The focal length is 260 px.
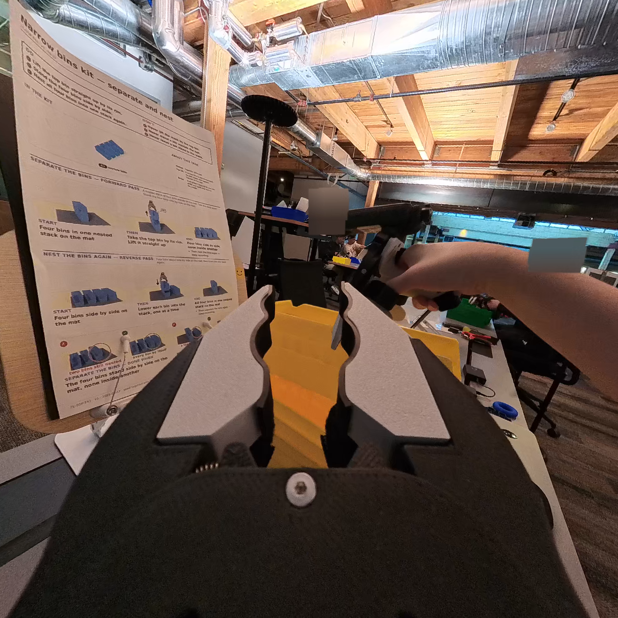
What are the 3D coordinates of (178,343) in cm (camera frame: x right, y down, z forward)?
(-20.6, 5.5, 40.9)

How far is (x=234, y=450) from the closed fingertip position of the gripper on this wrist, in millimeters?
105

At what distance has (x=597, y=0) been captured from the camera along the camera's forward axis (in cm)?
146.6

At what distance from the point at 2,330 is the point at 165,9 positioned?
3403 mm

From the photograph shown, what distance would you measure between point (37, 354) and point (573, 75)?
3.47 m

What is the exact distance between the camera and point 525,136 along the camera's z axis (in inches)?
180.33

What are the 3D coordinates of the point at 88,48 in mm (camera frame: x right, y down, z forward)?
(-2274, -2689, 2676)

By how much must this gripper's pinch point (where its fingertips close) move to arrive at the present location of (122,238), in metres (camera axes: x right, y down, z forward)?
(-0.253, -0.082, 0.200)

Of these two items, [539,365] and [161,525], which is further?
[539,365]

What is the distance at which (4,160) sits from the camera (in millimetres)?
263

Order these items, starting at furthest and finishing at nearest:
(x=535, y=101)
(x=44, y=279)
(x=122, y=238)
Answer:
(x=535, y=101), (x=122, y=238), (x=44, y=279)

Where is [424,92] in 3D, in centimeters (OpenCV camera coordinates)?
(128.9, -242.6, 290.5)

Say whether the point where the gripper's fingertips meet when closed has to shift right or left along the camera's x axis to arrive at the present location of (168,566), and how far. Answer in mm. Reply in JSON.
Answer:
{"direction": "left", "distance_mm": 22}

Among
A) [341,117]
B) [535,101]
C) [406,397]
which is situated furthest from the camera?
[341,117]

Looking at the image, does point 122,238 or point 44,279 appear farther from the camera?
point 122,238

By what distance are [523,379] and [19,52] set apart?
3.95m

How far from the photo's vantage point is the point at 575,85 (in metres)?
3.00

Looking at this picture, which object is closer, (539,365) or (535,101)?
(539,365)

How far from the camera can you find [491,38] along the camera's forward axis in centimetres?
176.9

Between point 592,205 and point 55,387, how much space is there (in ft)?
24.72

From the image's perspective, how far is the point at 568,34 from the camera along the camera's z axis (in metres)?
1.64

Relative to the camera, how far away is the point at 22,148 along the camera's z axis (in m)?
0.27

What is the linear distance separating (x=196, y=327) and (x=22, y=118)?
0.30m

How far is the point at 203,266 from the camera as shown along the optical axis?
1.493 feet

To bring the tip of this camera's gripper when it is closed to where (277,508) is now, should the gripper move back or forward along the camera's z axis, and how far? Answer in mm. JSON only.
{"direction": "back", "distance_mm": 105}

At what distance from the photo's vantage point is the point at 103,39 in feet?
8.95

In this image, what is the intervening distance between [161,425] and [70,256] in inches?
13.96
